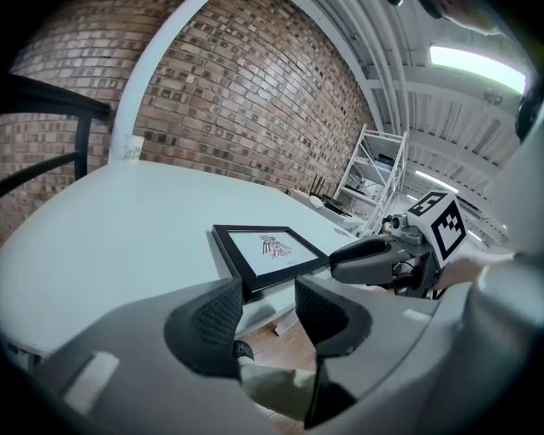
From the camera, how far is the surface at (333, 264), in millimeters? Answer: I'd estimate 198 millimeters.
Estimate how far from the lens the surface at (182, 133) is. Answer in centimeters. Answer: Close to 56.4 centimeters.
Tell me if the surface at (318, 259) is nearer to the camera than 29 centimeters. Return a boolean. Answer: True
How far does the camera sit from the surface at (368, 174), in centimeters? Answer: Maybe 187.7 centimeters.
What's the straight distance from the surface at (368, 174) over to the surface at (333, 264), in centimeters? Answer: They're about 241.6 centimeters apart.
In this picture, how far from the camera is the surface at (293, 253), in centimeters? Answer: About 18.2 centimeters from the camera.
